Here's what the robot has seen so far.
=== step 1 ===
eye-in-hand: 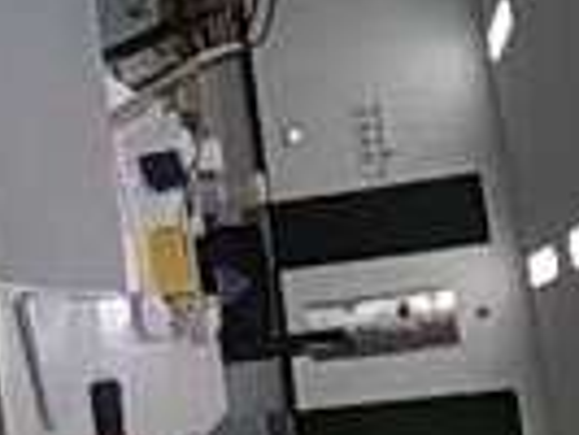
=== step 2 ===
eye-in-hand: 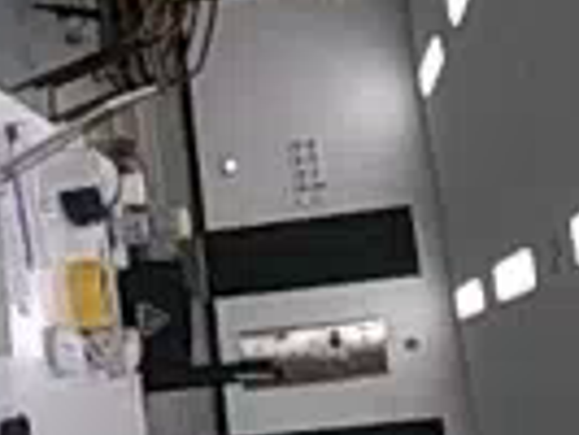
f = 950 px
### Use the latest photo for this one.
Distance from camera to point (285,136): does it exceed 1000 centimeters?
no

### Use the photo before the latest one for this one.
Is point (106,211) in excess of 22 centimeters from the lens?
yes

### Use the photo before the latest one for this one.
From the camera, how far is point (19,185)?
52.7 centimeters from the camera.

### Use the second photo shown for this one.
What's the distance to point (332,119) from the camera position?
Somewhere near 769.3 centimeters.

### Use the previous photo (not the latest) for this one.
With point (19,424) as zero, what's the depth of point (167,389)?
59.4 centimeters more distance.

